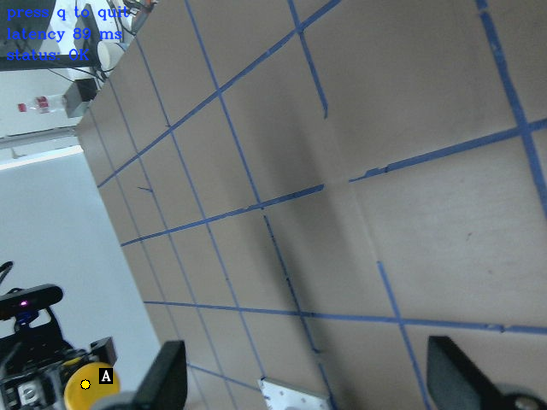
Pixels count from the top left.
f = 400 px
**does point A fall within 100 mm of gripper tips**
Nope

